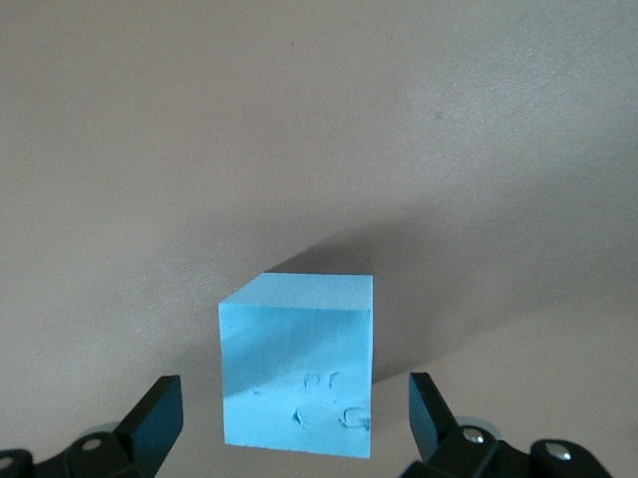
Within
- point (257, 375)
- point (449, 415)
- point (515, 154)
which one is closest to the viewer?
point (449, 415)

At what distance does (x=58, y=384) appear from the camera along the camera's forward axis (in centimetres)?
23.3

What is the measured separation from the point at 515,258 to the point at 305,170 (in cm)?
11.2

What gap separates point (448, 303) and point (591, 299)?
67 mm

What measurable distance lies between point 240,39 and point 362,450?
194 millimetres

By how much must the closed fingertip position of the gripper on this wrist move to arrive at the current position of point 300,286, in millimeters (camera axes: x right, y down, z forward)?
(1, -39, 11)

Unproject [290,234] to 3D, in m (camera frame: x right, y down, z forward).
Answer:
(-0.016, -0.003, 0.200)

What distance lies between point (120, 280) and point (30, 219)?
6.4 cm

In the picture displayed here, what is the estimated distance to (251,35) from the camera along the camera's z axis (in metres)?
0.19

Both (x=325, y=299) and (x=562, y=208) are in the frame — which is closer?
(x=325, y=299)

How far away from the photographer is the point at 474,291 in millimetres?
191

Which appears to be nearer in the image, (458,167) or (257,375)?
(257,375)

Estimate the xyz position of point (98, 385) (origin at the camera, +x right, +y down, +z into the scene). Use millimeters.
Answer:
(-134, 87, 229)

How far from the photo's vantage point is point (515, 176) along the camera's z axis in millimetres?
181

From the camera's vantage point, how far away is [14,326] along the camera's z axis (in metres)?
0.23

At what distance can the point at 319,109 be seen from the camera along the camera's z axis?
190mm

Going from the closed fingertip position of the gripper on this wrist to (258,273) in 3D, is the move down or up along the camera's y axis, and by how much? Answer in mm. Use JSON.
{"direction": "up", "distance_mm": 42}

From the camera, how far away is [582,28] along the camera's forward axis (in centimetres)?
16.9

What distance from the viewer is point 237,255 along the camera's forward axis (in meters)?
0.21

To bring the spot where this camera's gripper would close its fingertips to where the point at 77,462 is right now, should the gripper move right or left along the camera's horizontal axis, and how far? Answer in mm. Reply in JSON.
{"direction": "left", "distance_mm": 51}

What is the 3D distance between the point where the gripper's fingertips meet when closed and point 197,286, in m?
0.08

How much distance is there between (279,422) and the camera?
0.15m

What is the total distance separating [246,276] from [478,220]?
0.398 feet

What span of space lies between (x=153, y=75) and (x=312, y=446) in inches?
7.61

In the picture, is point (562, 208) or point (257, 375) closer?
point (257, 375)

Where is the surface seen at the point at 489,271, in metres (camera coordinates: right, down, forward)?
(0.083, 0.015, 0.188)

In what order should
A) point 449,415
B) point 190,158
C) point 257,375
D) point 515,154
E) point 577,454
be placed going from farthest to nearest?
point 190,158, point 515,154, point 257,375, point 449,415, point 577,454
